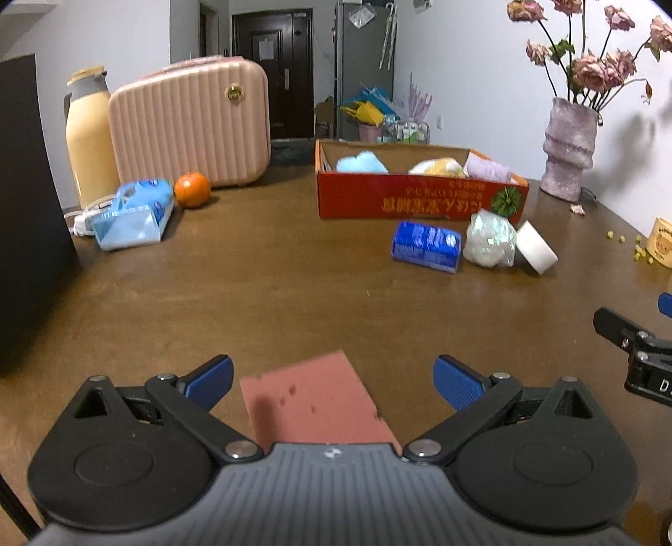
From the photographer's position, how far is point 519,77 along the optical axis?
0.904 meters

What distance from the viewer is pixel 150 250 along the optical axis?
0.374m

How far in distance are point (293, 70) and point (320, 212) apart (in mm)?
4608

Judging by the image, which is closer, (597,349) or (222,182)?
(597,349)

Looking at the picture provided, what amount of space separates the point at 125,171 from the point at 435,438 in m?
0.641

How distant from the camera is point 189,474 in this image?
1.90 inches

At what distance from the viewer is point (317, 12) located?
330.9cm

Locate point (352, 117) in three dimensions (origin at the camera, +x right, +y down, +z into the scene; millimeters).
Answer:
(167, -1513, 2635)

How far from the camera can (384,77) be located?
8.444 feet

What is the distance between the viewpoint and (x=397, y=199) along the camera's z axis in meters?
0.416

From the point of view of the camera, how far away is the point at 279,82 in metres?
3.956

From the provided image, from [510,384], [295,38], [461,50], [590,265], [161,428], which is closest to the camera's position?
[161,428]

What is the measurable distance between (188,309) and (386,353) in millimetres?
188

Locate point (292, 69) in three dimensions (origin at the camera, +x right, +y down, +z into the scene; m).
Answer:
(-0.619, -3.120, 3.849)

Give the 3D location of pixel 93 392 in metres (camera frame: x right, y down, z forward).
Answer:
(-0.076, 0.035, 0.072)

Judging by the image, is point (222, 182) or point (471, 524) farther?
point (222, 182)

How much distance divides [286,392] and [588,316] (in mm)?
331

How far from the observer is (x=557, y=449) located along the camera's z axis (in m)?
0.049

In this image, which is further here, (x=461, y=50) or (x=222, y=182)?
(x=461, y=50)

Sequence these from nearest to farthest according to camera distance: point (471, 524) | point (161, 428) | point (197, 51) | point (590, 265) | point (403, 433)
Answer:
point (471, 524), point (161, 428), point (403, 433), point (590, 265), point (197, 51)

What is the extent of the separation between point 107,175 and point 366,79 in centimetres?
281.3

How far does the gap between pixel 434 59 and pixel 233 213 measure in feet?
6.544

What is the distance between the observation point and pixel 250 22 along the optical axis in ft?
10.789
